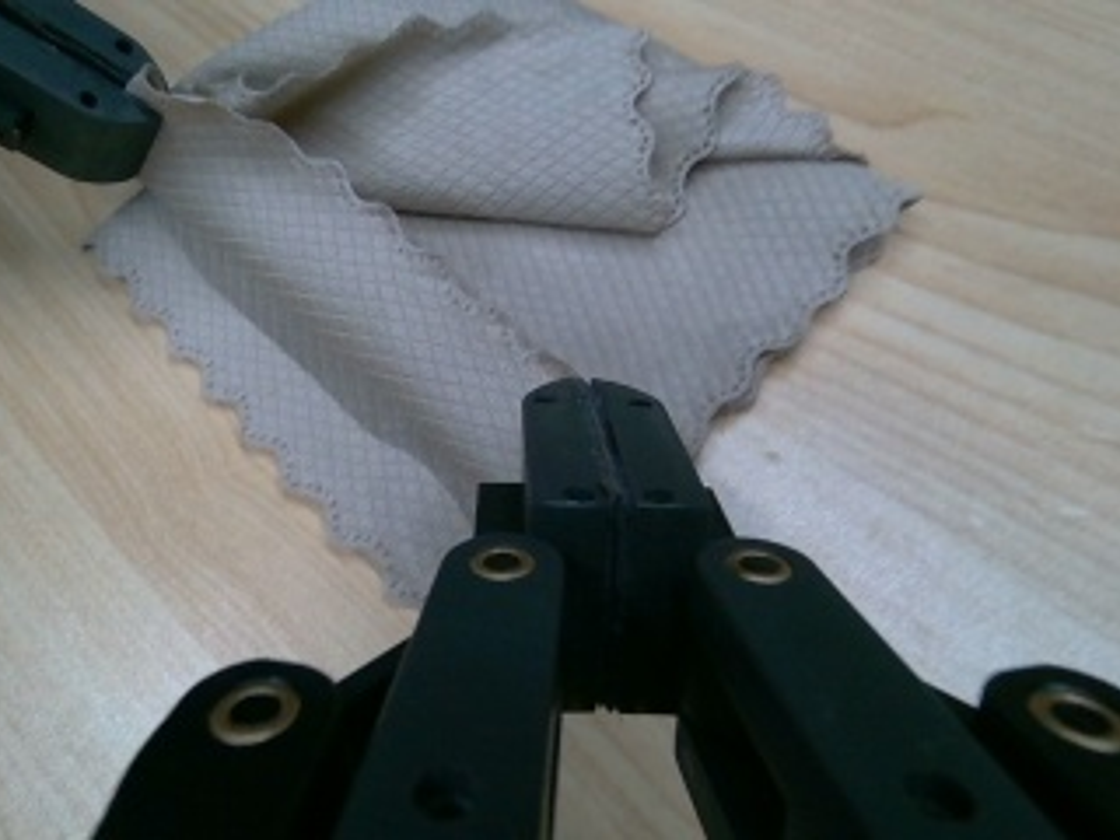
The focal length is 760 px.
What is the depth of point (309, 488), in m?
0.135
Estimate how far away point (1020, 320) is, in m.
0.135
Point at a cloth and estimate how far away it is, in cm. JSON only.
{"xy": [470, 204], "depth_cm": 14.3}
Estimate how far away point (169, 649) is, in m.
0.124
